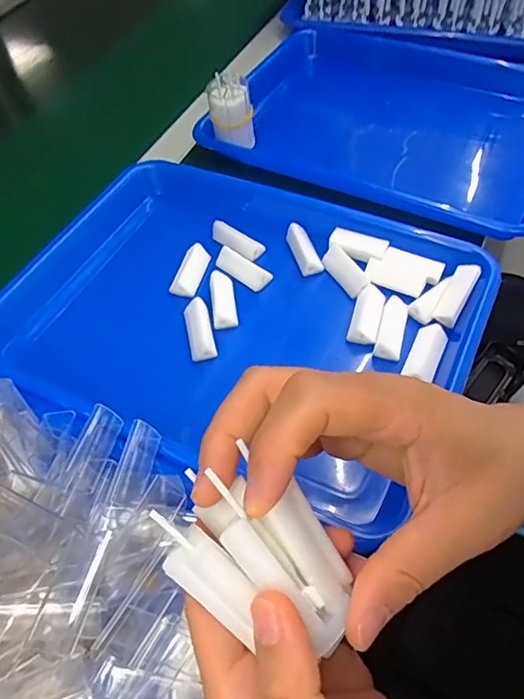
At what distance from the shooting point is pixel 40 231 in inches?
91.36

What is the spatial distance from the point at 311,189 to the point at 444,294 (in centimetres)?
17.7

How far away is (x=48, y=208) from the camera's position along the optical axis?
7.408 ft

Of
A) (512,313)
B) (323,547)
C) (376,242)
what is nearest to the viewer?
(323,547)

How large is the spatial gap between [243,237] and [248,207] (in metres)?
0.035

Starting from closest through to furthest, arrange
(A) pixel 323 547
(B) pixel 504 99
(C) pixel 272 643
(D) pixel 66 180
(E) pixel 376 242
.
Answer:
(C) pixel 272 643, (A) pixel 323 547, (E) pixel 376 242, (B) pixel 504 99, (D) pixel 66 180

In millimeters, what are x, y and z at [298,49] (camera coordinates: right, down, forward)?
(43, -353, 628)

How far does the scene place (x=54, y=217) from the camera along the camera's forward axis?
2296 mm

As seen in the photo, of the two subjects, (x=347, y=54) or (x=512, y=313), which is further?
(x=512, y=313)

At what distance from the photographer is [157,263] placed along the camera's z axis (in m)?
0.456

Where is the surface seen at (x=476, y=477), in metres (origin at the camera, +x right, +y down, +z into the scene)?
(0.074, 0.044, 0.185)

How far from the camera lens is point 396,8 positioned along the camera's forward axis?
25.40 inches

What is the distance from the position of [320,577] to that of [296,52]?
620 mm

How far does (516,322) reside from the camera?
679mm

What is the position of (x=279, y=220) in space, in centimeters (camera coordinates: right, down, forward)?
(1.4, -10.9, 44.9)

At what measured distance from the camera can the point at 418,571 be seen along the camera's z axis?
0.177 metres

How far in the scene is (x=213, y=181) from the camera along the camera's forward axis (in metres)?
0.474

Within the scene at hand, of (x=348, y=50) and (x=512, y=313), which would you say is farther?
(x=512, y=313)

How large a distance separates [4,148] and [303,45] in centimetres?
179.4

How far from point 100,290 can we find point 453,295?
0.281m

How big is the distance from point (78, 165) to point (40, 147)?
15.7 centimetres

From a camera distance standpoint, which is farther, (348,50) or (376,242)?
(348,50)

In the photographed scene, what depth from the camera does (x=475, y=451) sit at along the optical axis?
18.5 centimetres
